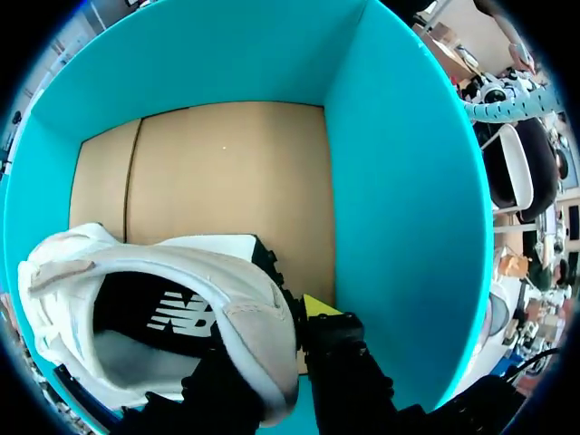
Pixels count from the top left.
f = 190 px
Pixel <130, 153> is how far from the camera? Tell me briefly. Close to 149 mm.
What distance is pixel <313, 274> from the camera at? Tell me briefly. That's 163 mm.
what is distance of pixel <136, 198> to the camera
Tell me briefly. Around 149 mm.
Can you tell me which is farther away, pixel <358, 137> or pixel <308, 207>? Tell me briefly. Pixel <308, 207> is more distant.
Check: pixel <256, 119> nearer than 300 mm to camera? Yes.
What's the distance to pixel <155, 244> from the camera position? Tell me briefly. It's roughly 149 mm from the lens.
